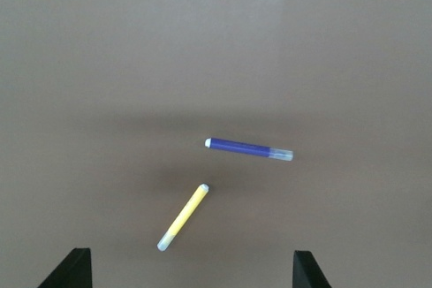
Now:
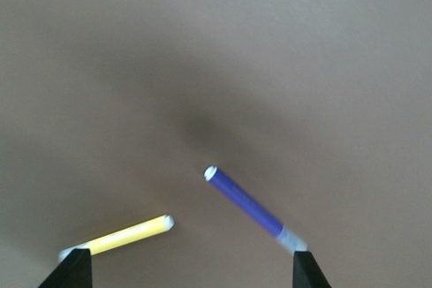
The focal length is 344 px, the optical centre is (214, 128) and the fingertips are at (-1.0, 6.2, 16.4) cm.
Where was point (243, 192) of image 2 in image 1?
[233, 142]
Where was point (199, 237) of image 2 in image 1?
[228, 185]
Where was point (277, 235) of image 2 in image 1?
[269, 155]
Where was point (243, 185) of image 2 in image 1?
[231, 138]
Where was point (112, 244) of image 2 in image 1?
[181, 221]
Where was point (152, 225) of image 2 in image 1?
[196, 196]
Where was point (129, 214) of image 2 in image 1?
[182, 197]
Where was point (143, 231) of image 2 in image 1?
[194, 201]
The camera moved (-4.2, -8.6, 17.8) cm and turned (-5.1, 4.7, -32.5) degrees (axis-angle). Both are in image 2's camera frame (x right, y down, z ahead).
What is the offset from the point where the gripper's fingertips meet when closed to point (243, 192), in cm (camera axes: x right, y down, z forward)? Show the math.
In image 1: (233, 142)
Lens distortion: small
With the camera's turn undone = (233, 142) rotated by (5.1, -4.7, 32.5) degrees = (204, 113)
Disparity in y = 113 - 192 = -79 px
Pixels from centre = 113 - 128 = -15 px
Depth = (focal length × move down - pixels from centre × move ahead) / disparity = (344 × (-8.6) - (-15) × 17.8) / (-79) = (-2958.4 - (-267)) / (-79) = -2691.4 / (-79) = 34.1 cm
Right of the camera = (x - centre x) × depth / focal length = (243 - 214) × 34.1 / 344 = 2.9 cm
Down from the camera = (y - centre y) × depth / focal length = (192 - 128) × 34.1 / 344 = 6.3 cm
From the fingertips = (right, down, depth) - fingertips = (2.9, 6.3, 34.1) - (-1.0, 6.2, 16.4) = (3.9, 0.1, 17.7) cm
Between the fingers? no
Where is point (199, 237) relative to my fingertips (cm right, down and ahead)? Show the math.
In image 1: (228, 185)
Lens distortion: small
With the camera's turn undone = (228, 185) rotated by (5.1, -4.7, 32.5) degrees = (177, 146)
Disparity in y = 146 - 237 = -91 px
Pixels from centre = 146 - 128 = 18 px
Depth = (focal length × move down - pixels from centre × move ahead) / disparity = (344 × (-8.6) - 18 × 17.8) / (-91) = (-2958.4 - 320.4) / (-91) = -3278.8 / (-91) = 36.0 cm
Right of the camera = (x - centre x) × depth / focal length = (199 - 214) × 36.0 / 344 = -1.6 cm
Down from the camera = (y - centre y) × depth / focal length = (237 - 128) × 36.0 / 344 = 11.4 cm
From the fingertips = (right, down, depth) - fingertips = (-1.6, 11.4, 36.0) - (-1.0, 6.2, 16.4) = (-0.6, 5.2, 19.6) cm
Between the fingers? no
